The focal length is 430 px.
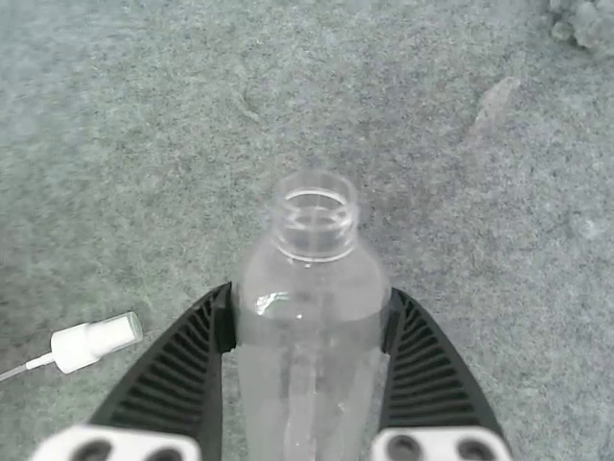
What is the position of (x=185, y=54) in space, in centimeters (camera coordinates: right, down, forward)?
(-9.1, -12.3, 30.3)

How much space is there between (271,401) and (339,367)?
2.6 centimetres

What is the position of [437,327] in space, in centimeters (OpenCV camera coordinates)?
(3.1, 2.5, 11.1)

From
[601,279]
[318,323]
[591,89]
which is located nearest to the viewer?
[318,323]

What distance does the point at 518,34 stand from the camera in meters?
0.326

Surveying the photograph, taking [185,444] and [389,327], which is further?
[389,327]

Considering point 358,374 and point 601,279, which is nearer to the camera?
point 358,374

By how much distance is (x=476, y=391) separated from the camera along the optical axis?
0.293 ft

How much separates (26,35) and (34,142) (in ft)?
0.277

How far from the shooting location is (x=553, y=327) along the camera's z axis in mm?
269

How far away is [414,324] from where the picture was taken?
11.4 cm

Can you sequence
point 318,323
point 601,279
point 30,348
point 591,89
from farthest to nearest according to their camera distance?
point 591,89
point 601,279
point 30,348
point 318,323

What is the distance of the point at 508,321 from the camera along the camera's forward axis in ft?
0.879

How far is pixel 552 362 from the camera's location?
10.37 inches

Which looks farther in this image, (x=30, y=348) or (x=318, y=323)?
(x=30, y=348)

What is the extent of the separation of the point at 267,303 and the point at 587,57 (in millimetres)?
335

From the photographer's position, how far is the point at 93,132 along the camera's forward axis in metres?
0.283

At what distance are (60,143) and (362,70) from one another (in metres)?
0.208

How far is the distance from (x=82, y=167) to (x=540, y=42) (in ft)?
1.104

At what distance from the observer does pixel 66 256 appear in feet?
0.858

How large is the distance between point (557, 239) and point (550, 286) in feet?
0.106

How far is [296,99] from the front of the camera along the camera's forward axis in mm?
299

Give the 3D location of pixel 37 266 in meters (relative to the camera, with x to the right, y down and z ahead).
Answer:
(-0.166, 0.021, 0.259)
